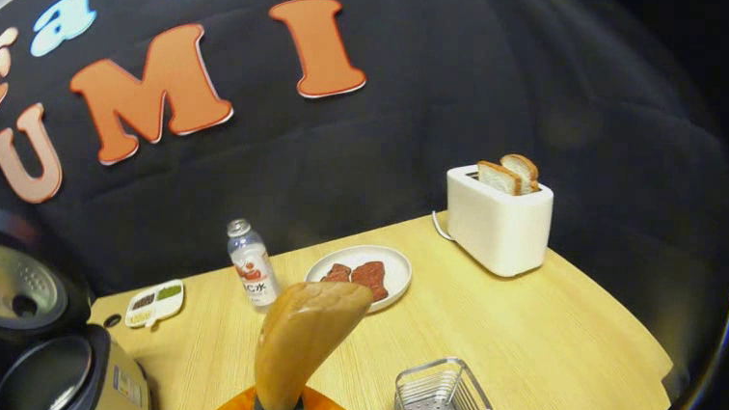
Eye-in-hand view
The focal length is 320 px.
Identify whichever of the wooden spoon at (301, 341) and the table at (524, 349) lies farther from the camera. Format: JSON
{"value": "table"}
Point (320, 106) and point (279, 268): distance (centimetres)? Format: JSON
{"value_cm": 41.8}
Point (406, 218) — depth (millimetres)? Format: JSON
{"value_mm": 807}
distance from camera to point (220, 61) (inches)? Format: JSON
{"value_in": 21.6}
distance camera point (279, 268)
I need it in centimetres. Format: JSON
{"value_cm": 64.6}
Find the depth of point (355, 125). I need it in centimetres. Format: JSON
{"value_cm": 68.7}
